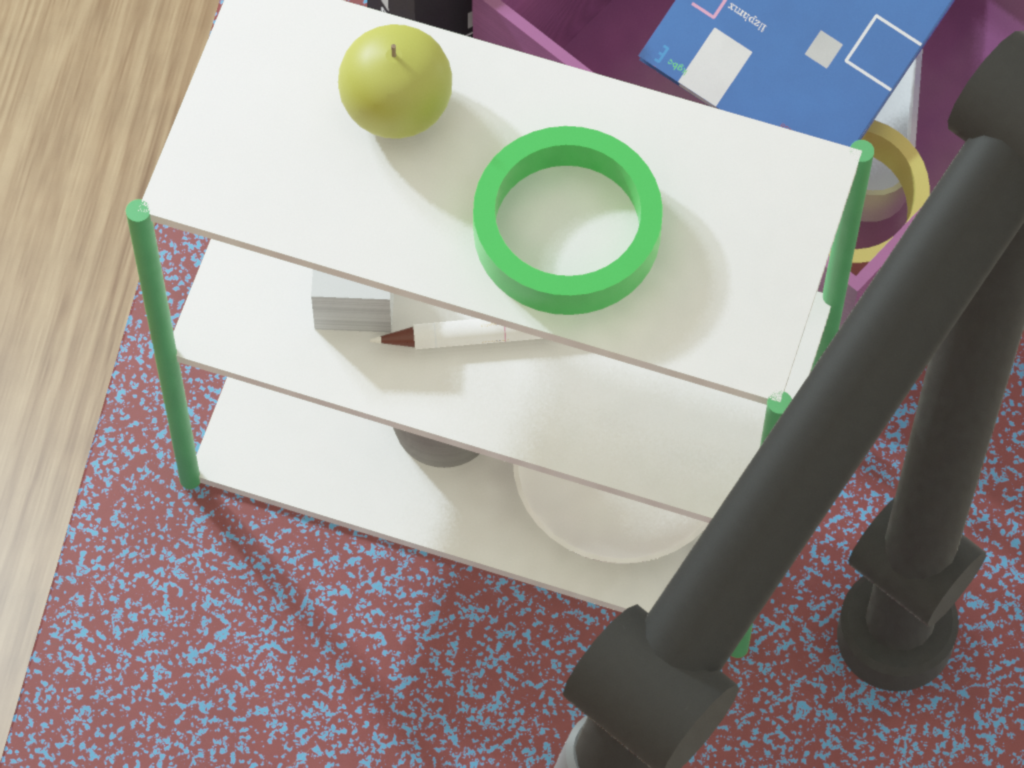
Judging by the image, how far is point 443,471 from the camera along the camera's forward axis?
2293mm

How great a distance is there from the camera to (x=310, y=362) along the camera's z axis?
2125mm

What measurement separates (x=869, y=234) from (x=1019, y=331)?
553 millimetres

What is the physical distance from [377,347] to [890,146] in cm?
37.7

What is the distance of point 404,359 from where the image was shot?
6.975 feet

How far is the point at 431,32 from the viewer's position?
2007 mm

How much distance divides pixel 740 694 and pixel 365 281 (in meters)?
0.435

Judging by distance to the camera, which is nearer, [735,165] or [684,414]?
[735,165]

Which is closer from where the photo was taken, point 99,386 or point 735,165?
point 735,165

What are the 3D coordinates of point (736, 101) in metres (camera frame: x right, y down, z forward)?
(0.137, -0.173, 2.282)

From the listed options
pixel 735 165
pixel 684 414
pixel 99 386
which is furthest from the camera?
pixel 99 386

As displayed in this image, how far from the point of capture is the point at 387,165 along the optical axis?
1.974m

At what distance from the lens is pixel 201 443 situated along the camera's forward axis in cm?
230.0

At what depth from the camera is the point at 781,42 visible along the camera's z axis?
228.4cm

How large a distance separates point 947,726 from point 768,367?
0.397 meters

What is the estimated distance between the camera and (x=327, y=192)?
196.7cm

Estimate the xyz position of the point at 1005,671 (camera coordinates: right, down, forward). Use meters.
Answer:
(0.298, 0.173, 2.250)

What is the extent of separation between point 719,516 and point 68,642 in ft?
2.312

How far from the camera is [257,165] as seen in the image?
6.476ft

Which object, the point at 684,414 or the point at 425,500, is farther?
the point at 425,500

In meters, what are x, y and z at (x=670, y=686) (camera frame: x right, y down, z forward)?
(0.070, 0.133, 1.647)

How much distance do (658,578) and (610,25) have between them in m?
0.388

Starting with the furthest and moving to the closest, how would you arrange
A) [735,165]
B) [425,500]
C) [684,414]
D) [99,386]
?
[99,386]
[425,500]
[684,414]
[735,165]
